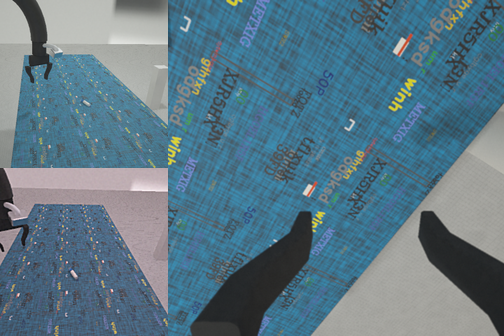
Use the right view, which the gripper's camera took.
Guess how far the spot at (394, 117) is from the lens. (Unit: millimetres) Reply in plain English.
242 millimetres from the camera.

How far is it from the spot at (502, 183) over to the spot at (322, 155)? (Unit: millimetres) Reply in plain English.
1074 millimetres or so.

I need to know: is the spot at (502, 183) nearer the camera than the spot at (272, 31) is? Write 1 for yes and 0 for no.
0

What depth does the camera see the spot at (322, 155) at? (Unit: millimetres) Reply in plain English.
About 255 millimetres.

is the spot at (333, 96) more distant from the lens than the spot at (376, 334)
Write 1 for yes and 0 for no.
0

What depth would a depth sensor at the camera report for the spot at (471, 87)? (Unit: millimetres) Reply in plain English.
About 233 millimetres.

What's the spatial distance between the spot at (333, 96) and the spot at (394, 117)? (Unit: millimetres) Reply in plain English.
60 millimetres

